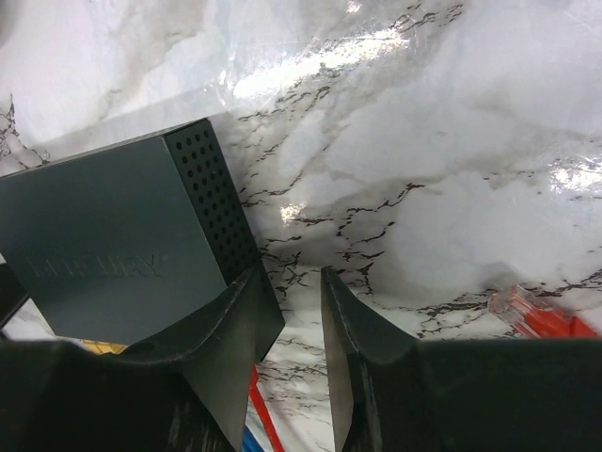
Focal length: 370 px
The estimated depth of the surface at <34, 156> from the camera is 0.195 metres.
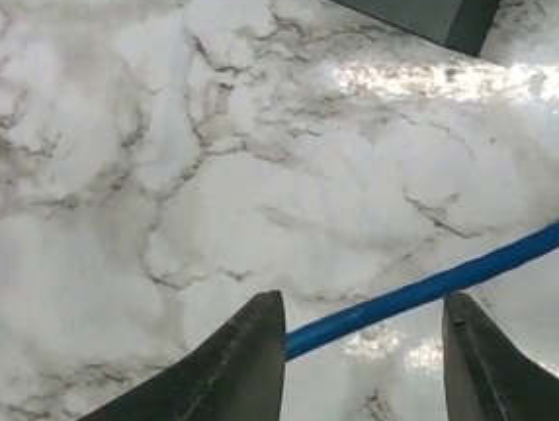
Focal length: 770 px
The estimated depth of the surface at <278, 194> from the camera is 0.284 metres.
